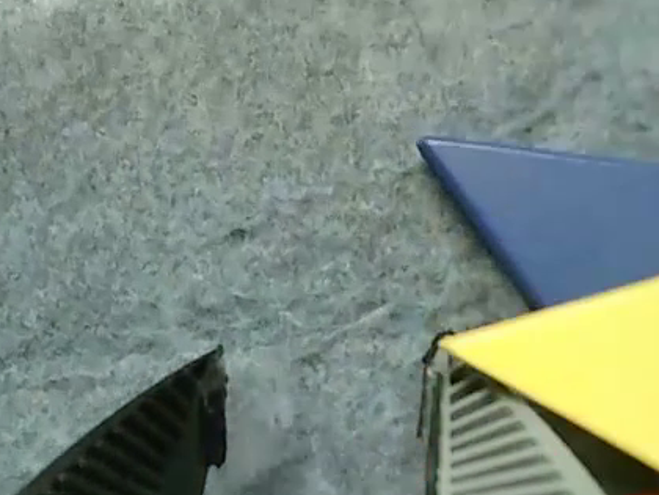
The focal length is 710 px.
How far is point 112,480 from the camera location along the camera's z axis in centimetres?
9.4

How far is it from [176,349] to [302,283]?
2.8cm

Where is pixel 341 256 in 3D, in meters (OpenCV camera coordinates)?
(0.002, 0.002, 0.133)

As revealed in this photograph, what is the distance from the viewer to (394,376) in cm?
12.8

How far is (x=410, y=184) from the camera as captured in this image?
0.432ft

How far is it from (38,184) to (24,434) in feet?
0.172

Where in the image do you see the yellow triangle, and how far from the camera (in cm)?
[644,362], 10.2 cm

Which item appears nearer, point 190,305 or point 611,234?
point 611,234

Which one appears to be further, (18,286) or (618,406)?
(18,286)

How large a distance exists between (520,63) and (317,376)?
67 millimetres

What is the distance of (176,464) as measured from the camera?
0.102m

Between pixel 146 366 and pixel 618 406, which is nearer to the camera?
pixel 618 406

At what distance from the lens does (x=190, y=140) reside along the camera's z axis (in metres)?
0.141

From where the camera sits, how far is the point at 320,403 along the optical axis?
130mm

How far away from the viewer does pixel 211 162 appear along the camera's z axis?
0.458ft

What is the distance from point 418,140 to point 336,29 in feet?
0.089

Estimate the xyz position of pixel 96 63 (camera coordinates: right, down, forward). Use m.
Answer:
(-0.049, -0.039, 0.147)

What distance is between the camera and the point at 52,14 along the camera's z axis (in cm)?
15.0

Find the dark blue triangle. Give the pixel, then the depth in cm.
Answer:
(581,212), 11.7 cm
